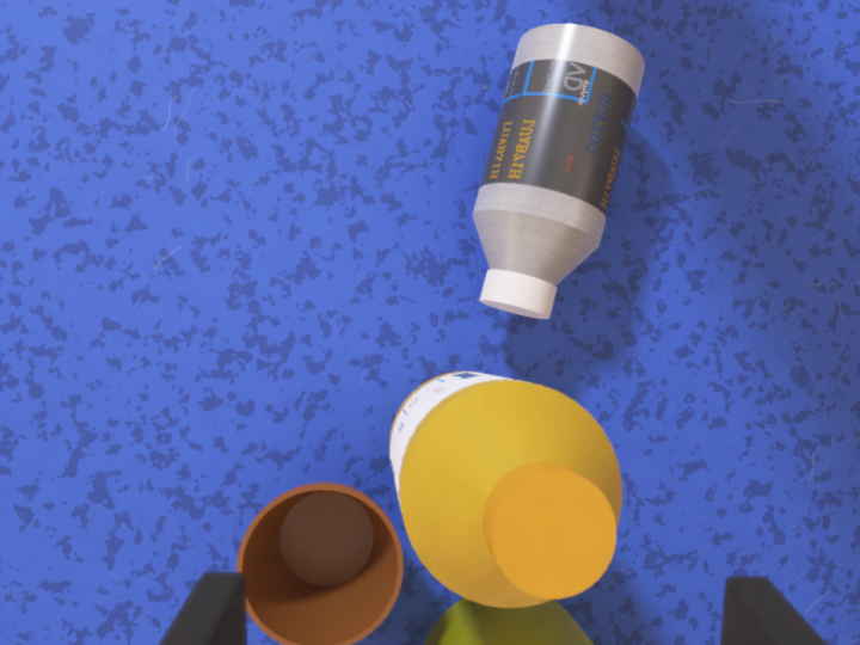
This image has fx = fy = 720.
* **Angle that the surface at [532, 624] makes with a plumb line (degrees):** 0°
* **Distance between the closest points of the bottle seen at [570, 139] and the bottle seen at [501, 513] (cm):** 2.9 cm
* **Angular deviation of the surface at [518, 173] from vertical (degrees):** 54°
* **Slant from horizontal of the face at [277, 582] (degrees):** 75°
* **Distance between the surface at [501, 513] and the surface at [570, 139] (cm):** 16.4 cm
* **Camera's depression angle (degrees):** 84°
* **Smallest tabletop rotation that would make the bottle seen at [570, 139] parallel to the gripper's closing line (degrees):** 75°
